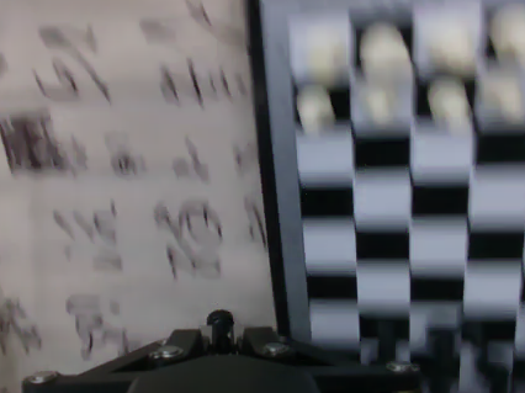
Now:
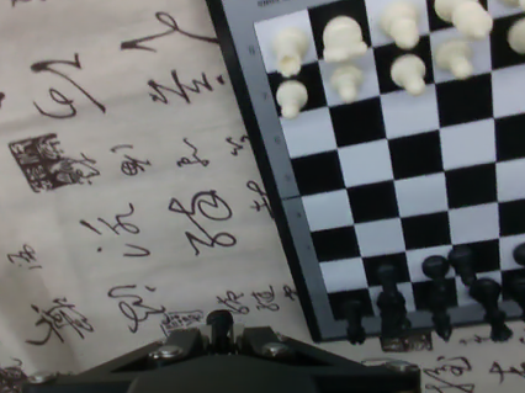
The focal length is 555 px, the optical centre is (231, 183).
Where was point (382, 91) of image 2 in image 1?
[415, 117]
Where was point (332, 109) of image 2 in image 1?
[355, 128]
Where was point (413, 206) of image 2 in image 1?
[426, 256]
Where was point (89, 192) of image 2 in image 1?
[70, 182]
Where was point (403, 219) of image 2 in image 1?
[413, 272]
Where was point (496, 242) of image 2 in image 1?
[513, 317]
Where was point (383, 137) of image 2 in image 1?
[407, 170]
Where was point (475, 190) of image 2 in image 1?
[498, 247]
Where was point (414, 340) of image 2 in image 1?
out of view
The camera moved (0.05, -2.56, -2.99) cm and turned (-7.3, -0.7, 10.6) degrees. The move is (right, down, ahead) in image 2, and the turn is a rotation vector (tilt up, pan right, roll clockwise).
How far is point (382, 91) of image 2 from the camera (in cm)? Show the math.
Same point in image 1: (415, 117)
Lens distortion: small
Without the rotation = (415, 117) rotated by (7.3, 0.7, -10.6) degrees = (405, 9)
Disparity in y = 9 - 91 = -82 px
Pixels from centre = 9 - 183 = -174 px
Depth = (focal length * move down - pixels from centre * move ahead) / disparity = (555 * (-2.56) - (-174) * (-2.99)) / (-82) = (-1420.8 - 520.26) / (-82) = -1941.06 / (-82) = 23.7 cm
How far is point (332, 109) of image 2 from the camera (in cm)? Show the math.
Same point in image 1: (355, 128)
Lens distortion: small
Without the rotation = (355, 128) rotated by (7.3, 0.7, -10.6) degrees = (346, 32)
Disparity in y = 32 - 109 = -77 px
Pixels from centre = 32 - 183 = -151 px
Depth = (focal length * move down - pixels from centre * move ahead) / disparity = (555 * (-2.56) - (-151) * (-2.99)) / (-77) = (-1420.8 - 451.49) / (-77) = -1872.29 / (-77) = 24.3 cm
